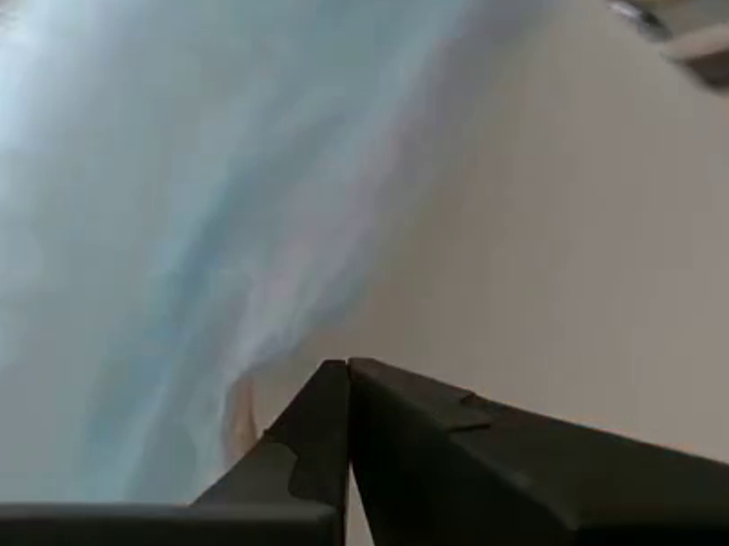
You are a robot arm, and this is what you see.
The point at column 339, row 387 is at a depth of 9.1 centimeters.
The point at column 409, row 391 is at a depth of 8.6 centimeters.
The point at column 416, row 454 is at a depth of 6.9 centimeters.
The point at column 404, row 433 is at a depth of 7.5 centimeters.
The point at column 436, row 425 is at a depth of 7.7 centimeters.
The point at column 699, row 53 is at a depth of 37.2 centimeters.
